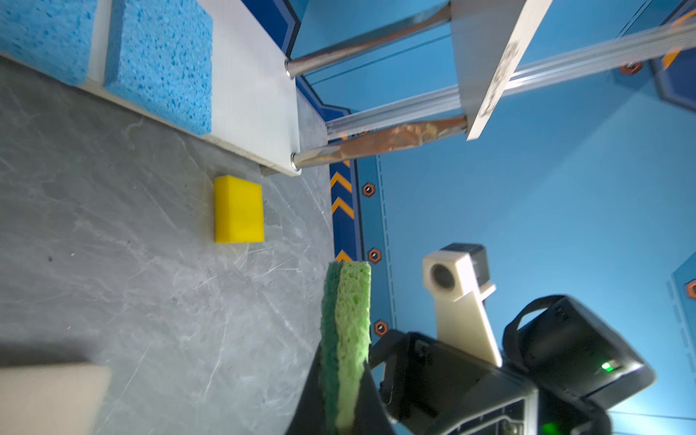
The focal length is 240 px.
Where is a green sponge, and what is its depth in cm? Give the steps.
Position in the image: (337, 354)
Opposite edges: (321, 347), (368, 348)
Span in the image = √((368 − 321)² + (348 − 347)²) = 47 px
Actual span ≈ 1.6 cm
Distance from the camera = focal length × actual span / span in the image = 240 × 1.6 / 47 = 8.2 cm
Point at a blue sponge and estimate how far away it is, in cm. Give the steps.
Position in the image: (160, 33)
Opposite edges: (105, 65), (211, 67)
Span in the image = √((211 − 105)² + (67 − 65)²) = 106 px
Actual span ≈ 8.8 cm
Distance from the camera = focal length × actual span / span in the image = 240 × 8.8 / 106 = 19.9 cm
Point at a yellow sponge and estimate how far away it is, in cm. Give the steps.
Position in the image: (237, 194)
Opposite edges: (238, 178), (239, 242)
Span in the image = √((239 − 238)² + (242 − 178)²) = 64 px
Actual span ≈ 8.3 cm
Distance from the camera = focal length × actual span / span in the image = 240 × 8.3 / 64 = 31.1 cm
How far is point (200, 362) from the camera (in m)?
0.28
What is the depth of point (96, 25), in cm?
16.7
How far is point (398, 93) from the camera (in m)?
0.72
